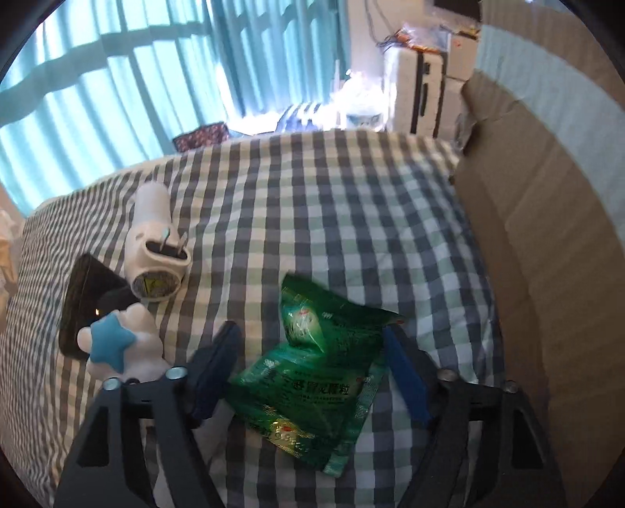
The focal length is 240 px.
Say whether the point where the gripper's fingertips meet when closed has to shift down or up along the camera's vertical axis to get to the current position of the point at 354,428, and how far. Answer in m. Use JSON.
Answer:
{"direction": "down", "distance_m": 0.038}

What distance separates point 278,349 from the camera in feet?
0.341

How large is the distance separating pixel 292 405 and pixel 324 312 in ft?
0.147

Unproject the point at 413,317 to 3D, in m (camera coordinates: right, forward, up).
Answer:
(0.052, 0.115, -0.028)

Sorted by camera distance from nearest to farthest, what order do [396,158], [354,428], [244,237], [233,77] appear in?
[354,428] → [244,237] → [396,158] → [233,77]

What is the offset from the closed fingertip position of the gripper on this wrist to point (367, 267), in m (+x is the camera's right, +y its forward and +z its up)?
(0.030, 0.003, 0.034)

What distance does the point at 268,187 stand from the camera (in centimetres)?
17.4

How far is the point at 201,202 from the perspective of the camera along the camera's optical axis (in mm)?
176

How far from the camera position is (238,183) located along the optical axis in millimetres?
181

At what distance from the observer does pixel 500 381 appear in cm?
8.2

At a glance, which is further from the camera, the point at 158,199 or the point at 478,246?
the point at 158,199

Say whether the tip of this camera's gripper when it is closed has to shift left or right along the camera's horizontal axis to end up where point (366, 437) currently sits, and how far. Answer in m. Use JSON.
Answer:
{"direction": "right", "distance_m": 0.024}

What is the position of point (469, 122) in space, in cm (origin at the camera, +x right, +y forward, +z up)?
(8.5, 9.4, 7.6)

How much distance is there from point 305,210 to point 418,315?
0.322 feet

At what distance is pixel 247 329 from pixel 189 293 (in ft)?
0.162

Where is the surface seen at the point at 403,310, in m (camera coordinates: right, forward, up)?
(0.047, 0.118, -0.025)

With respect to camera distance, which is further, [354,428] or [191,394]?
[354,428]

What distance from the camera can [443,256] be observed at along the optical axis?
0.411ft

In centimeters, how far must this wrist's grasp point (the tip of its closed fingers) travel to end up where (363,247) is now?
5.5

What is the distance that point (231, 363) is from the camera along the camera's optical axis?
0.312 feet

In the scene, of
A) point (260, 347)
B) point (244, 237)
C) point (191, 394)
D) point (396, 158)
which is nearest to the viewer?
point (191, 394)

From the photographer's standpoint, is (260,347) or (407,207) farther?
(407,207)

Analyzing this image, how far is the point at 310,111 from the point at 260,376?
4.969 feet

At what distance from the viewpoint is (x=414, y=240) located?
0.139m

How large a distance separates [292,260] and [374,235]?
5.2 centimetres

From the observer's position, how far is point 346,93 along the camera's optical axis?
1113 mm

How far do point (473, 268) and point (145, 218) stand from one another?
0.696 feet
